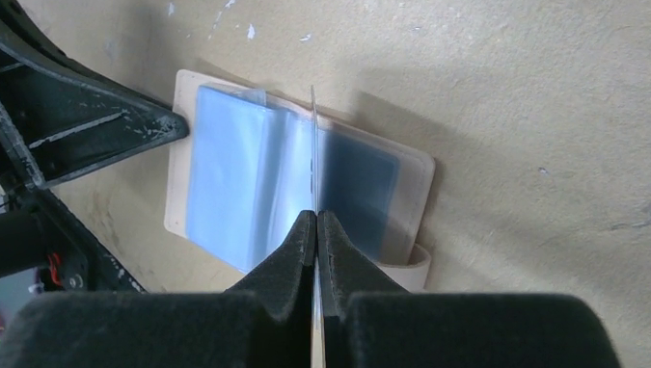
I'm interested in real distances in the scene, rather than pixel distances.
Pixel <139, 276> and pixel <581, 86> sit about 34cm from each other.
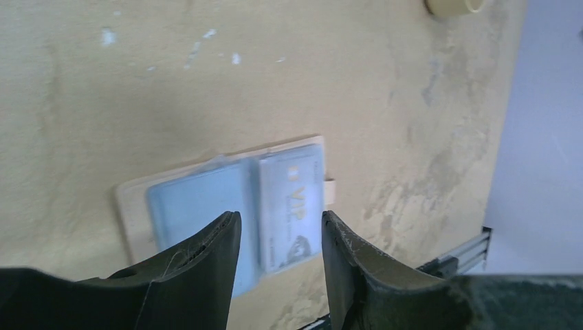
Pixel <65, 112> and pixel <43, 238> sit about 6cm from each other.
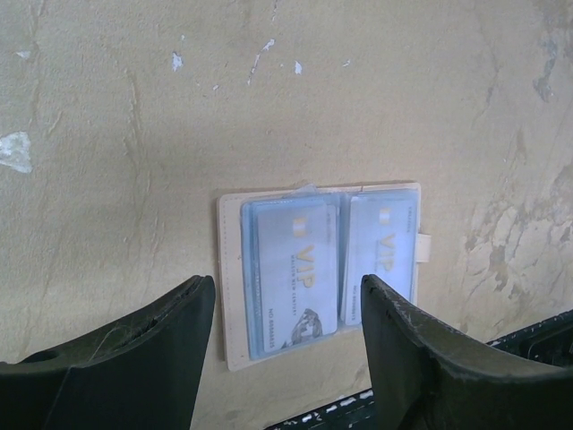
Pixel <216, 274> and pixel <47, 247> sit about 8cm from each other.
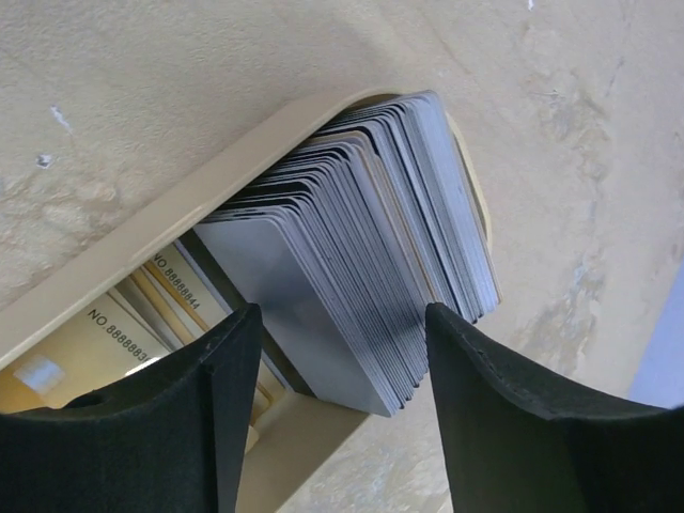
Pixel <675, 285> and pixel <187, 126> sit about 43cm from each other.
